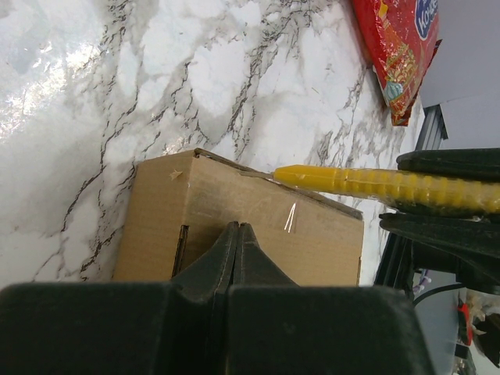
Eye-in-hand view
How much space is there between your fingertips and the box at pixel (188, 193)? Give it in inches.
about 1.3in
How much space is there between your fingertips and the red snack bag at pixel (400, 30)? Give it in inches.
about 13.9in
